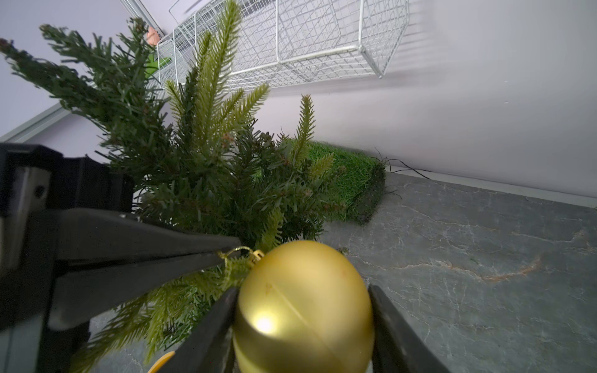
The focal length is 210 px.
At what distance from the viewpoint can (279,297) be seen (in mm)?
72

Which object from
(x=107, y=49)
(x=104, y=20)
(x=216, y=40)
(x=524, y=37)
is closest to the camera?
(x=107, y=49)

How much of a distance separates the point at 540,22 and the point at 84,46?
0.402 meters

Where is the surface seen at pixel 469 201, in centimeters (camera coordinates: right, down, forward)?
(29.6, 3.2, 36.5)

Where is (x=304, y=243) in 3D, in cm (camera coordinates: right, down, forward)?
(0.2, 2.4, 8.7)

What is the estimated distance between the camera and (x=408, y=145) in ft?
1.399

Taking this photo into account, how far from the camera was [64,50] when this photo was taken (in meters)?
0.125

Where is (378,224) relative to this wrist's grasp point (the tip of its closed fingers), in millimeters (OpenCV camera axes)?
(151, 27, 312)

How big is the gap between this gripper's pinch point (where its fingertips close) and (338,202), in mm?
114

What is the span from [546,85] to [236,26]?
35.3 cm

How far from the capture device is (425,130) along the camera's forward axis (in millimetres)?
382

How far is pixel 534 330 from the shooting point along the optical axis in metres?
0.244

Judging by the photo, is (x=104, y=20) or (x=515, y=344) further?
(x=104, y=20)

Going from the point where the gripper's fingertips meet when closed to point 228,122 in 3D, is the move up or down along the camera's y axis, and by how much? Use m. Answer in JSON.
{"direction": "up", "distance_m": 0.099}

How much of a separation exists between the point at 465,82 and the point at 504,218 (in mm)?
206

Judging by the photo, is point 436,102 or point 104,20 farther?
point 104,20

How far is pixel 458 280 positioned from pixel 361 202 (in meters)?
0.188

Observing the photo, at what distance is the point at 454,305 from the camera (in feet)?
0.941

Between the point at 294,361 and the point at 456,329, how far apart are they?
0.318m

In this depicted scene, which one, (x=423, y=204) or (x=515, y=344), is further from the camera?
(x=423, y=204)

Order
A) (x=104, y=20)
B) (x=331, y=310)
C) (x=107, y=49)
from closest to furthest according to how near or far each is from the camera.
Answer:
(x=331, y=310), (x=107, y=49), (x=104, y=20)

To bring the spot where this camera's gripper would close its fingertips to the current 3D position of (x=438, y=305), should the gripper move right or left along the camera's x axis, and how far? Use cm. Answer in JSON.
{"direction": "right", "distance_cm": 19.4}

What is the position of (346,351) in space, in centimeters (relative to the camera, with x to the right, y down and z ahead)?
(1.5, 5.0, 6.7)

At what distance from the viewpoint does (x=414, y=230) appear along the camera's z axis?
371 mm

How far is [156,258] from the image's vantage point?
3.94 inches

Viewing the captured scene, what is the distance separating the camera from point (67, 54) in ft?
0.415

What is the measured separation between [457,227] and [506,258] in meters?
0.067
